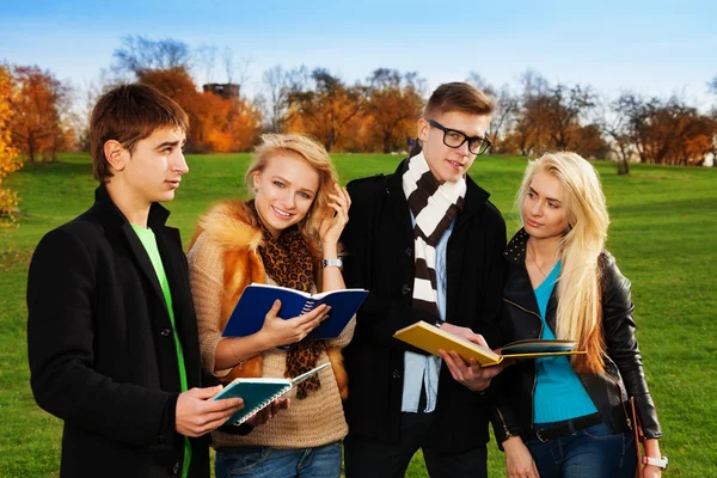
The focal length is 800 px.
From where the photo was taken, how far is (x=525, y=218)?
11.6ft

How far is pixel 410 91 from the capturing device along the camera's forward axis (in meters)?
75.1

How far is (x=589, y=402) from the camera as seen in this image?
330cm

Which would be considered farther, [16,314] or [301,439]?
[16,314]

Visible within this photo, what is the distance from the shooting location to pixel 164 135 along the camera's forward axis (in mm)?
2631

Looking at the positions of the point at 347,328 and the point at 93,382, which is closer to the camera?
the point at 93,382

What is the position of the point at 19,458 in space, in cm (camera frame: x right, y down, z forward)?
(-273, 177, 648)

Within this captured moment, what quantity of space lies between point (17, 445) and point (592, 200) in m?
5.55

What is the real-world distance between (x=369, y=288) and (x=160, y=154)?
124 centimetres

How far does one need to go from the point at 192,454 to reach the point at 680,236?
66.9ft

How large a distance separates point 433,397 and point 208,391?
136 centimetres

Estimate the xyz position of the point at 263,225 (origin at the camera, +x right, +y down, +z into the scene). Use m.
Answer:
(-0.38, -0.05, 3.19)

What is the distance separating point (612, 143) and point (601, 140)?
1368mm

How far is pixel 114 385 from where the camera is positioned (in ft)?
7.59

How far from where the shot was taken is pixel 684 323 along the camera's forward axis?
1127 cm

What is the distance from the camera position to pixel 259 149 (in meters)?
3.24

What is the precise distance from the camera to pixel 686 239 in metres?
20.3

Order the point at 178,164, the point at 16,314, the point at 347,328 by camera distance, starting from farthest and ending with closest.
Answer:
the point at 16,314 > the point at 347,328 > the point at 178,164

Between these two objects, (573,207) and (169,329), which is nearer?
(169,329)

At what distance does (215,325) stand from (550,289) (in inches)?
56.2

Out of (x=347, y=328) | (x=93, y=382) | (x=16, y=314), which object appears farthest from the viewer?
(x=16, y=314)

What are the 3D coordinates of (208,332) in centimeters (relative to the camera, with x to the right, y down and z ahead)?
(-55, 34, 294)

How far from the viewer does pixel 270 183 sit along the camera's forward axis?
10.3 feet
